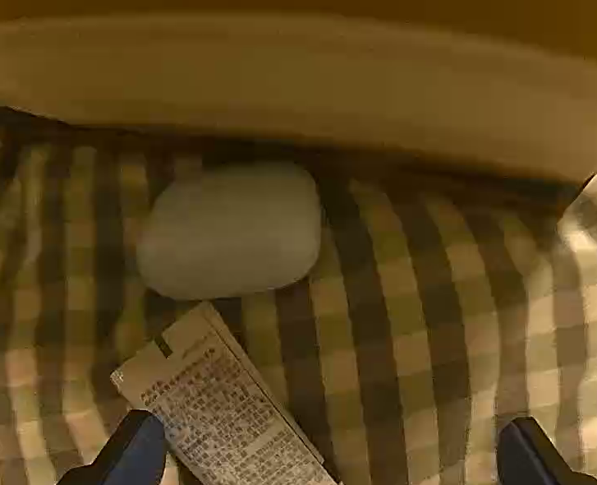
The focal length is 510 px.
closer to camera (the spot at column 135, row 231 vs the tube at pixel column 280, row 476): the tube at pixel column 280, row 476
spatial distance the spot at column 489, row 148 to the tube at pixel column 280, row 476: 9.6 centimetres
the spot at column 135, row 231 distance from the spot at column 402, row 391: 9.1 centimetres
